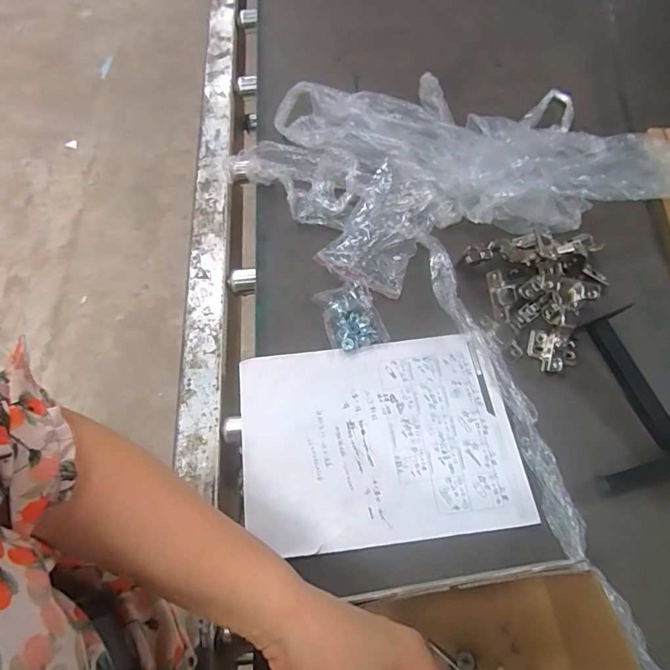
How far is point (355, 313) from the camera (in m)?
0.505
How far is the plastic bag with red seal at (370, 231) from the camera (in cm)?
54.7
